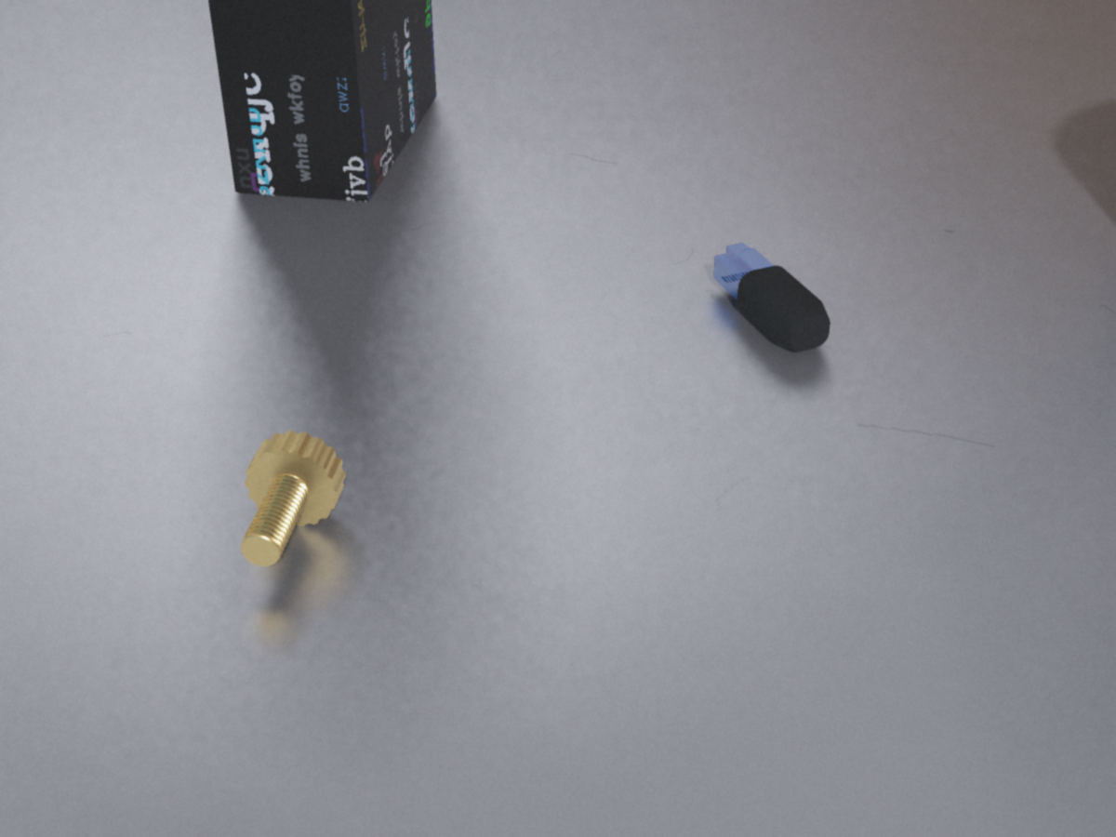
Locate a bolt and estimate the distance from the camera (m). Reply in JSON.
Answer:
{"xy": [288, 491], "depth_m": 0.288}

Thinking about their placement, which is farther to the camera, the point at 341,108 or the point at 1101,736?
the point at 341,108

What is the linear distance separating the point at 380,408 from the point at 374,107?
12.7 cm

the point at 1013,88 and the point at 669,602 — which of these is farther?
the point at 1013,88

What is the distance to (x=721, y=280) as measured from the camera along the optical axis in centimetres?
37.9

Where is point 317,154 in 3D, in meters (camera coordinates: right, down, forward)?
(-0.070, -0.077, 0.423)

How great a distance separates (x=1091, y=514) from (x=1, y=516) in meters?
0.227

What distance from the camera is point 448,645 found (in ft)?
0.884

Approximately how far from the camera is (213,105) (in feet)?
1.620

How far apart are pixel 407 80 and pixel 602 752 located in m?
0.274

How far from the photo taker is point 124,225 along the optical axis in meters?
0.417

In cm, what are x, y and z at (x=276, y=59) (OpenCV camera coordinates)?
(-7.9, -10.1, 40.8)

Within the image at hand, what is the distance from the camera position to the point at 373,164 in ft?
1.411

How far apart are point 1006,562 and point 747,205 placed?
16.8 cm

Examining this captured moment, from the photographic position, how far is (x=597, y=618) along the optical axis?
0.275 meters

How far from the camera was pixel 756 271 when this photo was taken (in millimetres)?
366

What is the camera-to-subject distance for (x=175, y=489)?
12.23 inches

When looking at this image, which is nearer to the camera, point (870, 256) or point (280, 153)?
point (870, 256)
